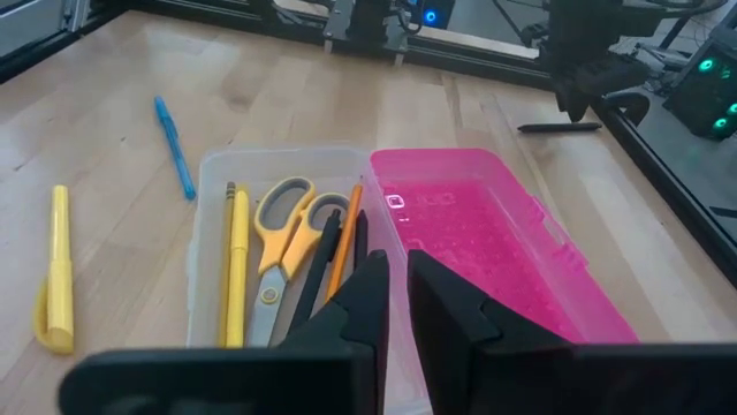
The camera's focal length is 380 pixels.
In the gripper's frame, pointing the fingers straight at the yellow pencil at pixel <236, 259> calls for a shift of 98 millimeters left and 65 millimeters down.
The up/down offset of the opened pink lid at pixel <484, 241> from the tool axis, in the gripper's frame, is 86 millimeters down.
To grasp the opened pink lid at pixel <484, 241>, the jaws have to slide right.
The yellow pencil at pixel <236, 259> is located 171 millimeters from the end effector's fingertips.
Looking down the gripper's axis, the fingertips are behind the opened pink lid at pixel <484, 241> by 195 millimeters.
